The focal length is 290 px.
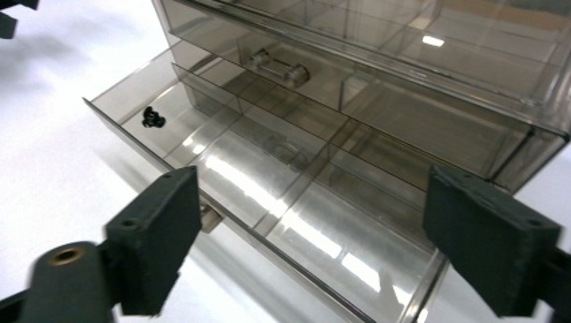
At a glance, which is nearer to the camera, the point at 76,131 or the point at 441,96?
the point at 441,96

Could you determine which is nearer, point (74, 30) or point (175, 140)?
point (175, 140)

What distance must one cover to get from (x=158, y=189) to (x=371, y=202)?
0.134 metres

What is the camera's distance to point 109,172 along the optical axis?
22.7 centimetres

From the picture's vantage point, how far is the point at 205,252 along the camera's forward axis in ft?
0.593

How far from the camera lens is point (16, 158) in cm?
24.5

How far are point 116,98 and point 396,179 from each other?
0.188 metres

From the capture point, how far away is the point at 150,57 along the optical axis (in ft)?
1.096

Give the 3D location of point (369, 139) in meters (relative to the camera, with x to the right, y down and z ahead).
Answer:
(0.065, -0.017, 0.225)

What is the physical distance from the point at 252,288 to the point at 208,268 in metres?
0.030

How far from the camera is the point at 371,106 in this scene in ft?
0.440

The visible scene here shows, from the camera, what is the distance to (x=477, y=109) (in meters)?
0.102

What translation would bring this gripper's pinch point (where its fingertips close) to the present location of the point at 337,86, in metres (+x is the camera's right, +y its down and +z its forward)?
(0.016, -0.042, 0.027)

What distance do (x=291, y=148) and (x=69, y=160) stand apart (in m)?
0.186

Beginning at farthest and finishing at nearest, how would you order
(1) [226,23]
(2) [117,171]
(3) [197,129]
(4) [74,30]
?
(4) [74,30] → (3) [197,129] → (2) [117,171] → (1) [226,23]

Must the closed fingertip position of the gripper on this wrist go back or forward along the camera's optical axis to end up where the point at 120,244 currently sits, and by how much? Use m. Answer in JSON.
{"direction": "back", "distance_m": 0.048}

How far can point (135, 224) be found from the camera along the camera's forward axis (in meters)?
0.065

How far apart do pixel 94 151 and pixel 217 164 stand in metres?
0.109

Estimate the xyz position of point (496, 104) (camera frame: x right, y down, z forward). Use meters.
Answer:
(0.072, -0.020, 0.099)

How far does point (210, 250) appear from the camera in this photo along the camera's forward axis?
0.595ft

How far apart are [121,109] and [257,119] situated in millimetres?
97

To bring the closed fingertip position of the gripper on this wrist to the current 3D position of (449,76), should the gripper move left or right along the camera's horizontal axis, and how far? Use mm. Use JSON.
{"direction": "right", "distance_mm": 54}

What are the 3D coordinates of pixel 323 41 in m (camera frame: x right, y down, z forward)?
(0.018, -0.055, 0.133)

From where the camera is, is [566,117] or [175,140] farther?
[175,140]

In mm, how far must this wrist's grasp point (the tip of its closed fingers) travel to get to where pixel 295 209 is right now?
87

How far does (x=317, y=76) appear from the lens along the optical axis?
14.3 cm

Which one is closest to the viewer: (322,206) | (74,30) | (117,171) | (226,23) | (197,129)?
(226,23)
